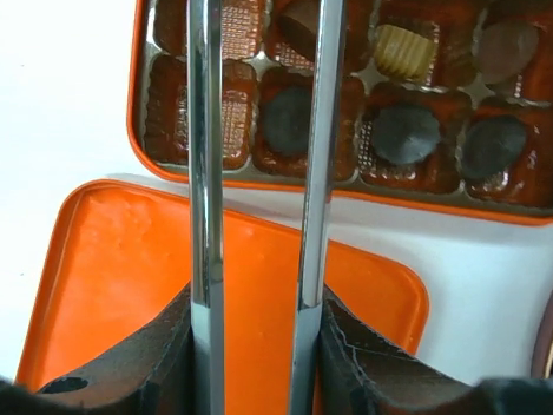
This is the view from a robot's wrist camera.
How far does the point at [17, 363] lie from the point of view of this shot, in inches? I'd say 10.0 inches.
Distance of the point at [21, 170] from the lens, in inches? The depth is 9.7 inches.
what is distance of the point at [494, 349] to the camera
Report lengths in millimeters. It's roughly 262 millimeters from the lens.
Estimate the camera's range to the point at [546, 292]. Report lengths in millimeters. Approximately 260 millimeters.
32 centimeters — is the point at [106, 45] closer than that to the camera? Yep.
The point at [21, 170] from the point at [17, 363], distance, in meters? Approximately 0.099 meters.
